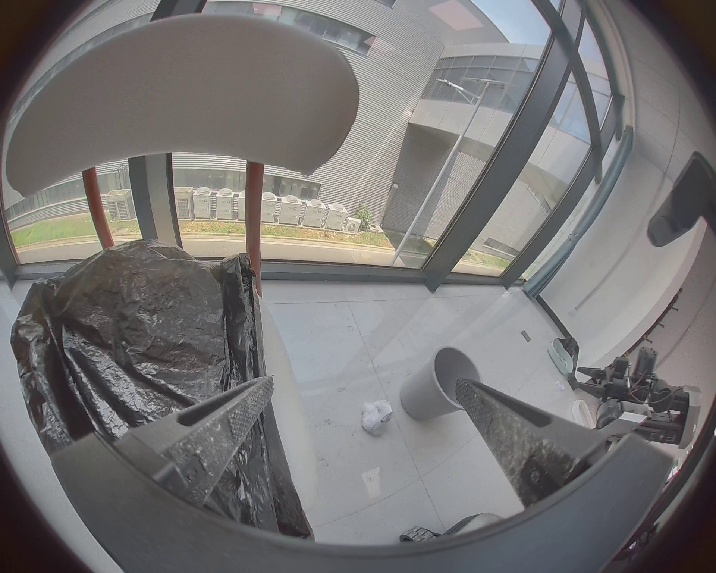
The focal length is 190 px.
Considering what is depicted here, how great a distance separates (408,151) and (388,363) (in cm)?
90.8

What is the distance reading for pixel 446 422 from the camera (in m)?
0.66

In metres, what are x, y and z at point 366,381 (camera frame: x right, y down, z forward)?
(0.033, 0.355, 0.689)

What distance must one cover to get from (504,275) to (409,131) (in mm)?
1905

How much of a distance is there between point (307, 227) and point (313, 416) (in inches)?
28.82

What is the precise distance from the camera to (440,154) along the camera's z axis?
2.484ft

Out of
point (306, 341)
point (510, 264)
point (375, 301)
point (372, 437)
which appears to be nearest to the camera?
point (372, 437)

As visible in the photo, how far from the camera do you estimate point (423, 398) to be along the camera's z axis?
54.6cm

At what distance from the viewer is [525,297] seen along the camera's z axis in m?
2.10

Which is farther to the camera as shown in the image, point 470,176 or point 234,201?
point 470,176

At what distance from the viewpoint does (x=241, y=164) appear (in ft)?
1.77

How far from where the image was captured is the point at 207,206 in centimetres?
58.6

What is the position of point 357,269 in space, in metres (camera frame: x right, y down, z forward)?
(-0.001, -0.094, 1.054)

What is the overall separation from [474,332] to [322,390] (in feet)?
3.41

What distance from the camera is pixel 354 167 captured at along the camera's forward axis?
2.300 feet

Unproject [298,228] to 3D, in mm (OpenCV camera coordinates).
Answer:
(-258, -254, 809)

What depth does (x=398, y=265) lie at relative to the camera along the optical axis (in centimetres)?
119.8

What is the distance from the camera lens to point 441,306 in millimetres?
1207

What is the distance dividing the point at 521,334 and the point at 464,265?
846 millimetres

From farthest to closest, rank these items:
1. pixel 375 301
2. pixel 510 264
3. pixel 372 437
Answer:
pixel 510 264 > pixel 375 301 > pixel 372 437

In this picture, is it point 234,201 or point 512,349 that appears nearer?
point 234,201

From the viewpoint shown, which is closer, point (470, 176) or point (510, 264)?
point (470, 176)

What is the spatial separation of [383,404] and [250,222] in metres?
0.63
